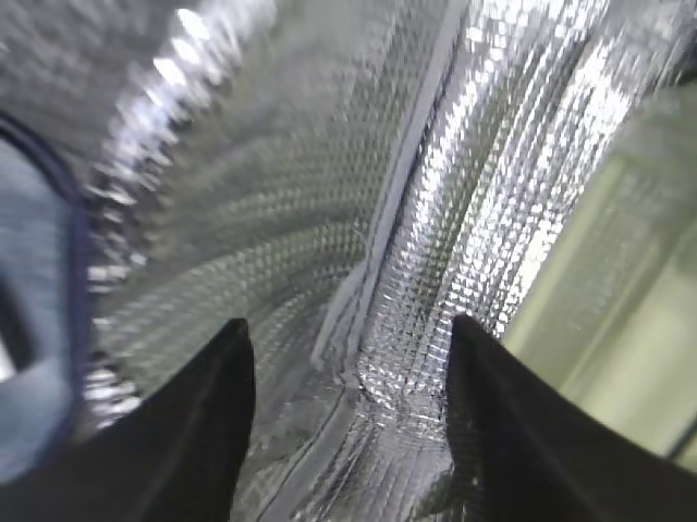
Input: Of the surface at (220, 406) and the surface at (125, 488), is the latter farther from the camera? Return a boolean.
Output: False
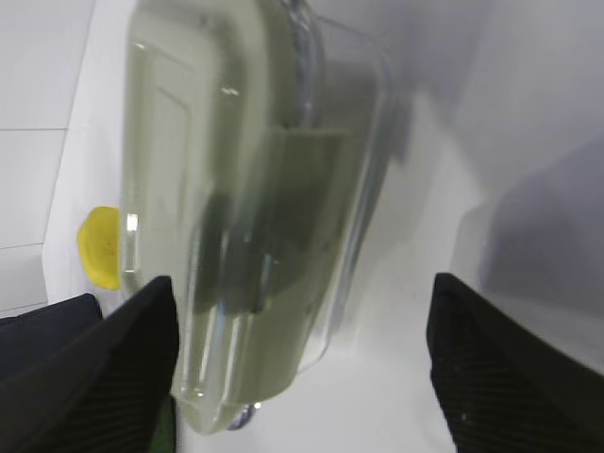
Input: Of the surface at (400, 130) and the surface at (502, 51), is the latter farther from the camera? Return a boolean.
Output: False
